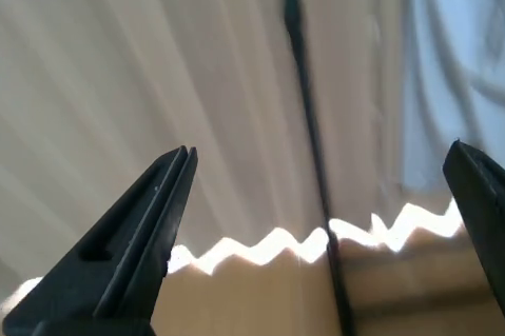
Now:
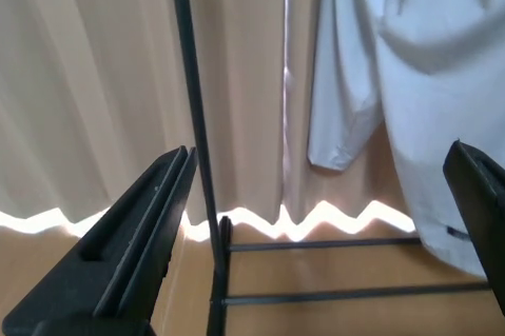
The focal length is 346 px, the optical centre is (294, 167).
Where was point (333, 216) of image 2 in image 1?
[425, 219]
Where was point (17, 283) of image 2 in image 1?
[173, 318]
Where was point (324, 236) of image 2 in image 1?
[422, 242]
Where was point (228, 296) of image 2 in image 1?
[350, 308]
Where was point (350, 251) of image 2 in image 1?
[448, 250]
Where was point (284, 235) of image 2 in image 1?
[383, 245]
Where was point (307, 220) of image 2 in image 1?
[398, 225]
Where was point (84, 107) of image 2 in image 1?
[203, 171]
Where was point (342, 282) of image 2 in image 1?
[448, 282]
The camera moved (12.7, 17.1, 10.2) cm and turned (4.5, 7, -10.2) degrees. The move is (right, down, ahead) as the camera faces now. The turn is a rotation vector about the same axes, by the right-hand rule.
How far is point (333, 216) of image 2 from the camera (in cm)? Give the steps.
Same point in image 1: (425, 219)
Lens distortion: small
With the camera's turn undone = (425, 219) rotated by (-4.5, -7, 10.2) degrees = (367, 263)
Shift in y = 263 - 216 = 47 px
Pixels from centre = 263 - 167 = 96 px
Depth = (focal length * move down - pixels from centre * move ahead) / shift = (346 * 17.1 - 96 * 10.2) / 47 = (5916.6 - 979.2) / 47 = 4937.4 / 47 = 105.1 cm
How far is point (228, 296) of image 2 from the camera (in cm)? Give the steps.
Same point in image 1: (350, 308)
Lens distortion: small
With the camera's turn undone = (350, 308) rotated by (-4.5, -7, 10.2) degrees = (280, 344)
Shift in x = 280 - 228 = 52 px
Pixels from centre = 280 - 294 = -14 px
Depth = (focal length * move right - pixels from centre * move ahead) / shift = (346 * 12.7 - (-14) * 10.2) / 52 = (4394.2 - (-142.8)) / 52 = 4537 / 52 = 87.2 cm
